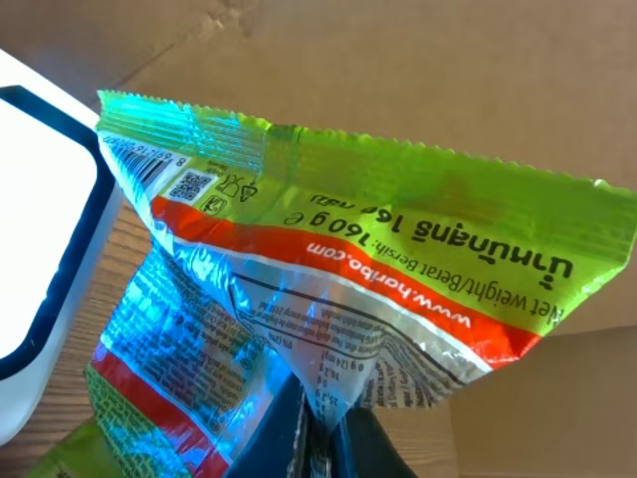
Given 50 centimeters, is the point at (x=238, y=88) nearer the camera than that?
Yes.
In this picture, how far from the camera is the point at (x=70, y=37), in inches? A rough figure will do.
Approximately 8 inches.
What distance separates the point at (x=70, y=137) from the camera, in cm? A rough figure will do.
Approximately 14 centimeters.
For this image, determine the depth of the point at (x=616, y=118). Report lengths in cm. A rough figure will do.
Approximately 25 centimeters.
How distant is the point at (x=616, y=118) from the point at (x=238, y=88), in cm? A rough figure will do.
Approximately 22 centimeters.
